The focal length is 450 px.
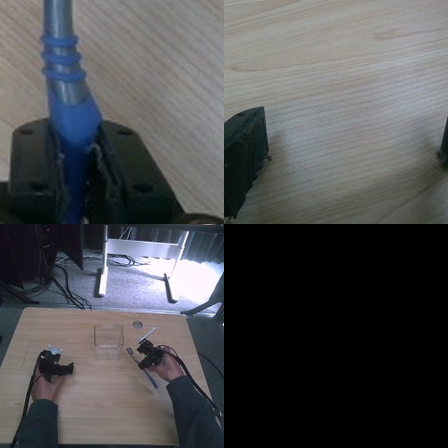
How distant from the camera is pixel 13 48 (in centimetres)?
15.7

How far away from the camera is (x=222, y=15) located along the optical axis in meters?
0.170

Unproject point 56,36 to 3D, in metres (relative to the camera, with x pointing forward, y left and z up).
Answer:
(0.092, 0.011, 0.015)

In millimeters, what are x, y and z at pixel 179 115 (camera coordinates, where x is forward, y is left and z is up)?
(166, -23, -1)

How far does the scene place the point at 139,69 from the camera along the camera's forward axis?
164mm

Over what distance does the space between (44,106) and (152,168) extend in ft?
0.257

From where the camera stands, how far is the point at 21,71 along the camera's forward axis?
6.20 inches

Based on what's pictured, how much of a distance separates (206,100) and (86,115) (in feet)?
0.252

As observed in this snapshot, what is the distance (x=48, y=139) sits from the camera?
97 millimetres

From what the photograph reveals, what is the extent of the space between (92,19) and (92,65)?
0.016m

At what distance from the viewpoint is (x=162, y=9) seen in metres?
0.166

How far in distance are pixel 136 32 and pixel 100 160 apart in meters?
0.080

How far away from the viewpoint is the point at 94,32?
162mm

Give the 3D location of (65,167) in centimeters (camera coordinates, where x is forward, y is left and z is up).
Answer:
(10.4, 1.1, -1.3)

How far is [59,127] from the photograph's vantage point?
102 mm

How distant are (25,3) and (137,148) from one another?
0.282ft

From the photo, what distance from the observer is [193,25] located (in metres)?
0.168
